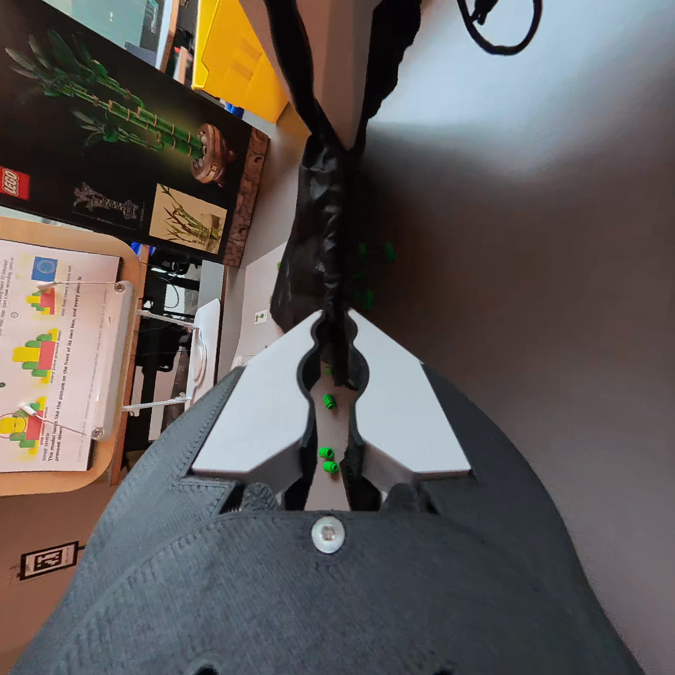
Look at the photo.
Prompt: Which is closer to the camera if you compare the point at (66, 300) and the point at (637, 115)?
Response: The point at (637, 115)

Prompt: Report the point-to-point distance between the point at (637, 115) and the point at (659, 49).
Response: Around 1 in

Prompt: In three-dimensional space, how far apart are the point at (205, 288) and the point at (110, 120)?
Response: Around 12 in

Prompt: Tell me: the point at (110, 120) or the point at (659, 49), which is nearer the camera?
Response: The point at (659, 49)

